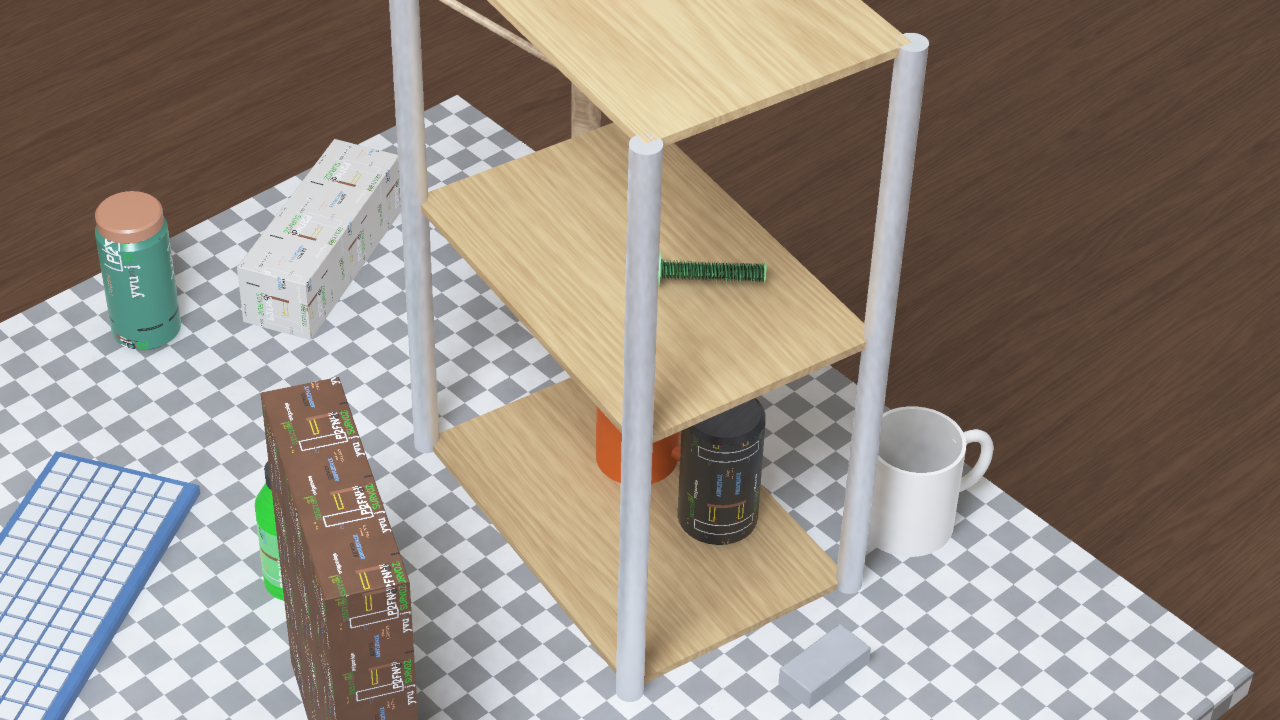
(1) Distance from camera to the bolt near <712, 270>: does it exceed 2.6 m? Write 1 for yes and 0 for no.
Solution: 0
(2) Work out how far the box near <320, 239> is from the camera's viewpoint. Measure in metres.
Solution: 2.18
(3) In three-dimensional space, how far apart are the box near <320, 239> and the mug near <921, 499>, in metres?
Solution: 0.59
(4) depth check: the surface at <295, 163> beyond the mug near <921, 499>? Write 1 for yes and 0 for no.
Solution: 1
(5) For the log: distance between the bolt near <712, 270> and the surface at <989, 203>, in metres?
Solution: 1.58
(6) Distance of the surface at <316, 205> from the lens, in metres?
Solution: 2.21
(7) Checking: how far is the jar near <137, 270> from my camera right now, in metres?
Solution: 2.10
